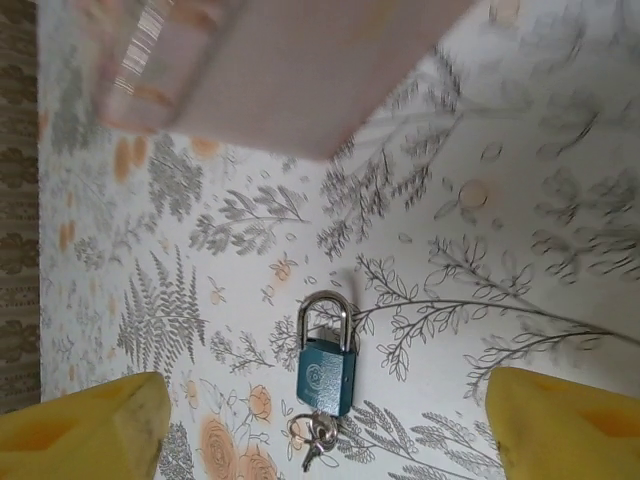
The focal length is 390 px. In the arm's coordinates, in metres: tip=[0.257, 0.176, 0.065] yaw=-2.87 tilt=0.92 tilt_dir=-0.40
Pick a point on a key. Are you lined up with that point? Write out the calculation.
Key: at (312, 442)
Going straight down, the gripper lands at: (437, 353)
Error right in the image ≈ -0.061 m
Error up in the image ≈ -0.045 m
Image right, in the arm's axes = (cos(yaw), sin(yaw)) = (cos(-2.87), sin(-2.87)) = (-0.963, -0.268)
Image up, in the arm's axes = (-sin(yaw), cos(yaw)) = (0.268, -0.963)
Move = error right × image right + error up × image up = -0.061 × (-0.963, -0.268) + (-0.045) × (0.268, -0.963) = (0.047, 0.060) m
Target = tip + move = (0.257, 0.176) + (0.047, 0.060) = (0.304, 0.236) m
Distance to move = √(0.047² + 0.060²) = 0.076 m
Lined up (within 0.02 m)? 0.076 ≥ 0.02, so no
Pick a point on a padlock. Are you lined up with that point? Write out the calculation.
Padlock: at (325, 375)
Going straight down, the gripper lands at: (437, 353)
Error right in the image ≈ -0.044 m
Error up in the image ≈ -0.013 m
Image right, in the arm's axes = (cos(yaw), sin(yaw)) = (cos(-2.87), sin(-2.87)) = (-0.963, -0.268)
Image up, in the arm's axes = (-sin(yaw), cos(yaw)) = (0.268, -0.963)
Move = error right × image right + error up × image up = -0.044 × (-0.963, -0.268) + (-0.013) × (0.268, -0.963) = (0.039, 0.024) m
Target = tip + move = (0.257, 0.176) + (0.039, 0.024) = (0.296, 0.200) m
Distance to move = √(0.039² + 0.024²) = 0.046 m
Lined up (within 0.02 m)? 0.046 ≥ 0.02, so no
